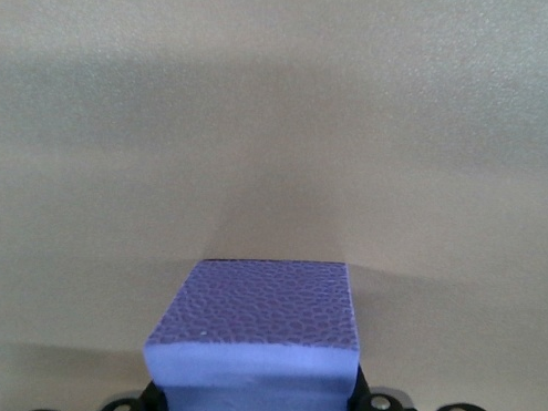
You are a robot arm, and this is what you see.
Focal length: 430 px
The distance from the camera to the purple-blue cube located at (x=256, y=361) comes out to 11.0 centimetres.
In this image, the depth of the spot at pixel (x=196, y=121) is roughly 16.1 centimetres.
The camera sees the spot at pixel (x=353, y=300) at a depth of 17.4 centimetres.
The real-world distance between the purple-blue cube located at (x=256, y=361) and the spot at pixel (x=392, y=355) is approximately 9.1 centimetres.
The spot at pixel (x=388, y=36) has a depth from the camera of 14.5 centimetres.
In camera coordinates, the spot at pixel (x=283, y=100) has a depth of 15.5 centimetres.
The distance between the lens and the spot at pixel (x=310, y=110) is 15.5 centimetres.
